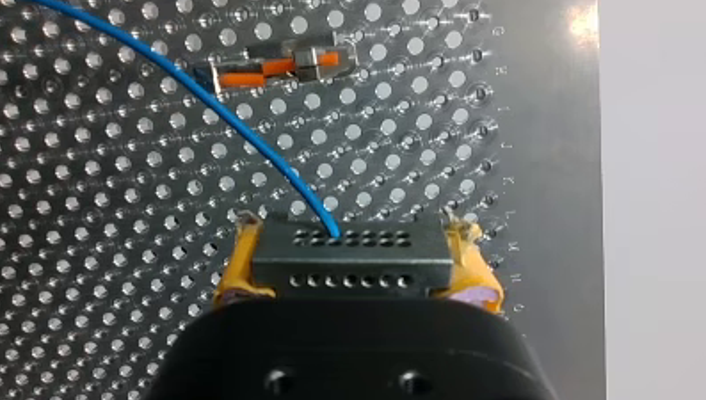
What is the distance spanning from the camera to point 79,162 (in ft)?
1.073

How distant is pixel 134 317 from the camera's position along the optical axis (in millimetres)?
358

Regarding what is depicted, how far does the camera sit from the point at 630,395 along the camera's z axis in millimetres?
369

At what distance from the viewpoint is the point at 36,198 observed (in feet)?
1.101

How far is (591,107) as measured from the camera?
312 millimetres

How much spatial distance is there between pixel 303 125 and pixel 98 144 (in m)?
0.124

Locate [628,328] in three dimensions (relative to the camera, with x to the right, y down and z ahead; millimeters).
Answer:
(184, 86, 356)

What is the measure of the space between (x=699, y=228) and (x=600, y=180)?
7.7 cm

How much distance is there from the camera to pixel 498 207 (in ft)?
1.060

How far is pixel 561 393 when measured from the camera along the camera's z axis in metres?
0.361

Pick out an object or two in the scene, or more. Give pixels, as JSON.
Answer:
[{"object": "clip", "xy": [287, 66]}, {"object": "cable", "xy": [242, 125]}, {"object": "connector", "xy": [349, 251]}]

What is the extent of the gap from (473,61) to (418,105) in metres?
0.040

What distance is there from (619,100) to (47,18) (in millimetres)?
331

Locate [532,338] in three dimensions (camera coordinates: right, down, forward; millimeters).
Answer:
(119, 92, 352)

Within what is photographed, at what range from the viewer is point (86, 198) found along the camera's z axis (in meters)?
0.333
